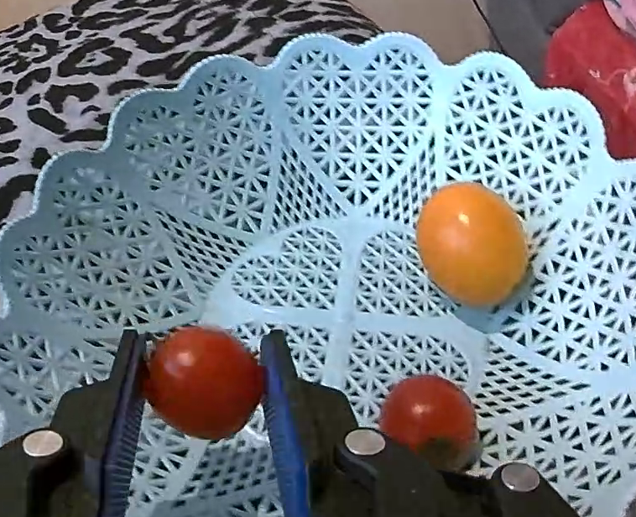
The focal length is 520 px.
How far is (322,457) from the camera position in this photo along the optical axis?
0.280 ft

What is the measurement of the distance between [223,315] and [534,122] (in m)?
0.143

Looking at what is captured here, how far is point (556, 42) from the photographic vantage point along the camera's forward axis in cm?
105.4

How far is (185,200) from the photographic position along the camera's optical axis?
209mm

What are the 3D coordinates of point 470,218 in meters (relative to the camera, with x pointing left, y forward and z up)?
(-0.051, 0.168, 0.012)

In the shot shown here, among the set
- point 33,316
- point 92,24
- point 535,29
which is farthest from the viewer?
point 535,29

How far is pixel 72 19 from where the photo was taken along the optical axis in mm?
461

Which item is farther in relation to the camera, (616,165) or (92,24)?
(92,24)

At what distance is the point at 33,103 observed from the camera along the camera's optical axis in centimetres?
33.4

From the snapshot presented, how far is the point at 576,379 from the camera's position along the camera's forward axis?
0.143 m

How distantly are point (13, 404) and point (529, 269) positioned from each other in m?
0.174

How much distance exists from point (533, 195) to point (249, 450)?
0.138 meters

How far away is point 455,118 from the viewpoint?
208 mm

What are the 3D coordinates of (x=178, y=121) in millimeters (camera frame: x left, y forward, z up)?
(58, 206, 58)

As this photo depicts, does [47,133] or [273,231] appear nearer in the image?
[273,231]

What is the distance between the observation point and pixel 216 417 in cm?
11.4

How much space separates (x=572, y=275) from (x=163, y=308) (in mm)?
150

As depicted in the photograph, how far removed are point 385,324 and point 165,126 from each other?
4.69 inches

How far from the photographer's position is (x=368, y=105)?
0.222 m

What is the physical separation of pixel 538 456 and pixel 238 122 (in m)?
0.175

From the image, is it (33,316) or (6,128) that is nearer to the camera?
(33,316)

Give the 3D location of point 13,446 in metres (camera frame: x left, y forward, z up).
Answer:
(0.049, 0.072, -0.033)

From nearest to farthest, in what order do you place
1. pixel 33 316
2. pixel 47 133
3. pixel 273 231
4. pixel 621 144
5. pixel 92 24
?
1. pixel 33 316
2. pixel 273 231
3. pixel 47 133
4. pixel 92 24
5. pixel 621 144
